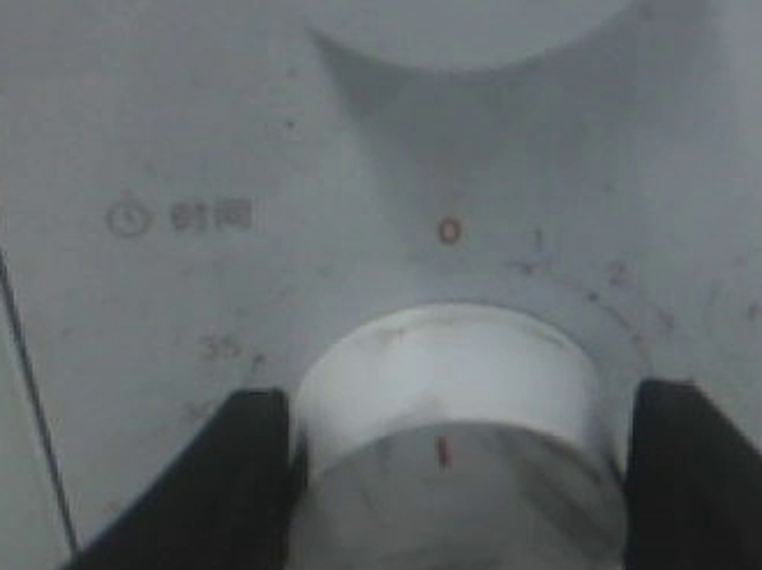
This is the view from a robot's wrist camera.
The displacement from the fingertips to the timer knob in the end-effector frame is 0.0 centimeters right, 0.5 centimeters down and 0.3 centimeters back.
